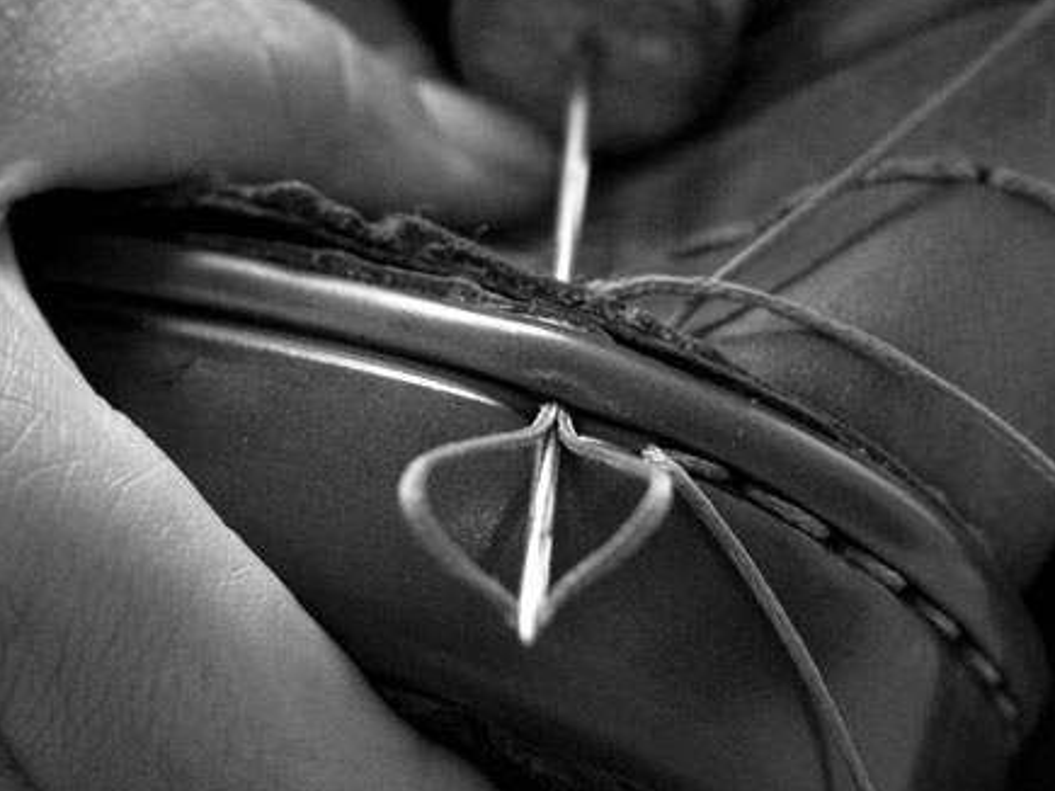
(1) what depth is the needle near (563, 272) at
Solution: Looks like 26.4 cm.
